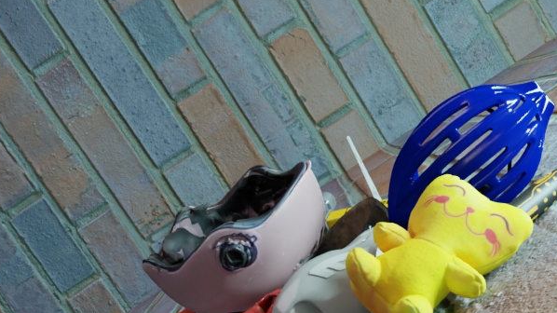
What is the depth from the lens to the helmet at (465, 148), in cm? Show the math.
Opposite edges: (388, 219), (553, 104)
Physical span across the view ≈ 25.8 cm
Apparent span = √((553 − 388)² + (219 − 104)²) = 201 px
Focal length ≈ 850 px
Depth = focal length × physical span / apparent span = 850 × 25.8 / 201 = 109.1 cm
